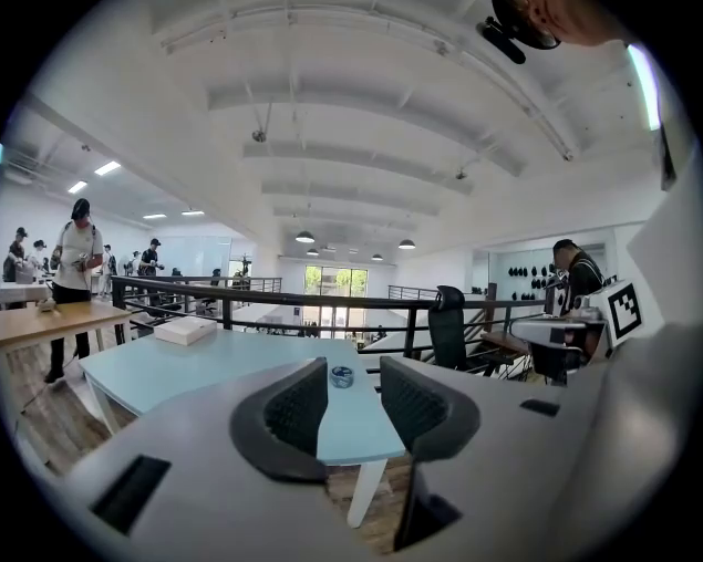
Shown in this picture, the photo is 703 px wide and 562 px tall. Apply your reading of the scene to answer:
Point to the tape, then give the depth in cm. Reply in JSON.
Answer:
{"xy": [343, 376], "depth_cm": 55.1}

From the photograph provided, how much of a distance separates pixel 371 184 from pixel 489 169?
290.9 cm

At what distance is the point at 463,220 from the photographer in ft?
13.332

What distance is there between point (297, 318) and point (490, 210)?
26.554 ft

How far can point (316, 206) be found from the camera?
17.234 feet

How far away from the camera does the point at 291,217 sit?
561.3 cm

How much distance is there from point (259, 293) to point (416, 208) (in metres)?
5.222

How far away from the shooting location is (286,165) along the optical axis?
332.7 centimetres

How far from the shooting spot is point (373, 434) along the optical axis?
13.24 inches

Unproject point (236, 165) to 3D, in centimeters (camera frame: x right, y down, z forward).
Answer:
(-248.5, -249.9, 273.7)

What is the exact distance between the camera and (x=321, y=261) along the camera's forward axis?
6.797 meters

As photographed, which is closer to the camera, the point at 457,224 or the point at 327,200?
the point at 457,224

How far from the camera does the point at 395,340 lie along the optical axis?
9.332 ft

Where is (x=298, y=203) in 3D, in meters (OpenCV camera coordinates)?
(-1.734, -2.552, 5.014)

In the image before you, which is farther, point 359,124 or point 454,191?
point 454,191

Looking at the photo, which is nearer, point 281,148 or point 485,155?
point 485,155

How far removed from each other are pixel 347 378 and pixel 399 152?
152.77 inches

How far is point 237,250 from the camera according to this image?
4736 millimetres
